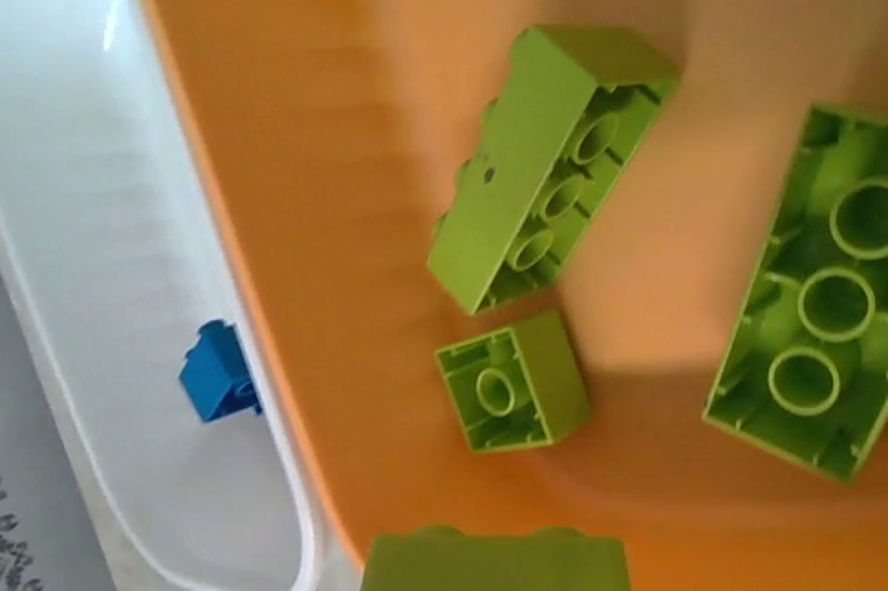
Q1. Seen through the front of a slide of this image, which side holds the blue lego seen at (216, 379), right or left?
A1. Left.

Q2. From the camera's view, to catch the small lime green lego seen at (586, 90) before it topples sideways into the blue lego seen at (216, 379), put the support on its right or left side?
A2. Left.

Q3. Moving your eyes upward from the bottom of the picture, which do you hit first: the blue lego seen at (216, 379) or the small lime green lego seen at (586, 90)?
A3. The blue lego.

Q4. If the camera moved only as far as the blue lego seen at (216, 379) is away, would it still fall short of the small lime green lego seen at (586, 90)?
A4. No.

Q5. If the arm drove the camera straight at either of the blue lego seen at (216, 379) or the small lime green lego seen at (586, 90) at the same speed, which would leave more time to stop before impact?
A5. The blue lego.

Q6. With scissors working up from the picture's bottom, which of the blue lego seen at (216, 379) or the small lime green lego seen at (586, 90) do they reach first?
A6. The blue lego.

